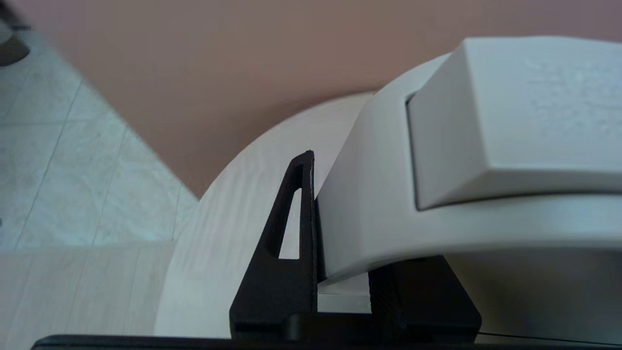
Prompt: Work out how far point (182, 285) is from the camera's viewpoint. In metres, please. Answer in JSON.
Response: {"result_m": 0.369}

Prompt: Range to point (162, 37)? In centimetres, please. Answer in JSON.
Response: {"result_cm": 41.9}

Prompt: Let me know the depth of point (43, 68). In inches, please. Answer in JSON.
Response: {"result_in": 64.6}

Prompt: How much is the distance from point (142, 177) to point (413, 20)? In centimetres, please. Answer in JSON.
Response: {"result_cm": 125.9}

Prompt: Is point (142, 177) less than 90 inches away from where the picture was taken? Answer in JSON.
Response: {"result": true}

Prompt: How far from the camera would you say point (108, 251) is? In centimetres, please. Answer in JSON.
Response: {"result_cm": 119.0}

